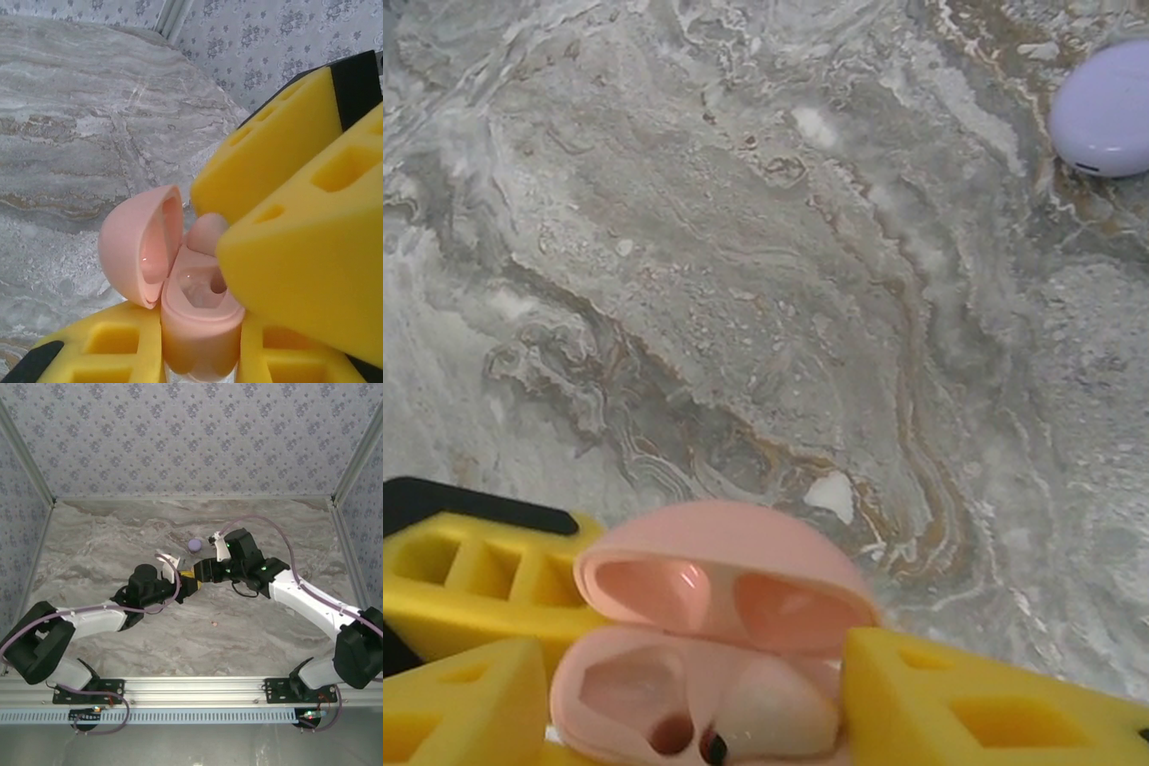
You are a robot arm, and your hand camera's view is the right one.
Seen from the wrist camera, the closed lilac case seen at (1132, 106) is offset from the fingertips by 16cm to the right.
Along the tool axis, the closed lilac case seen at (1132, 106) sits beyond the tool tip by 19cm.
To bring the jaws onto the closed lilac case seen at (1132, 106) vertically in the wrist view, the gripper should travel 7cm up.
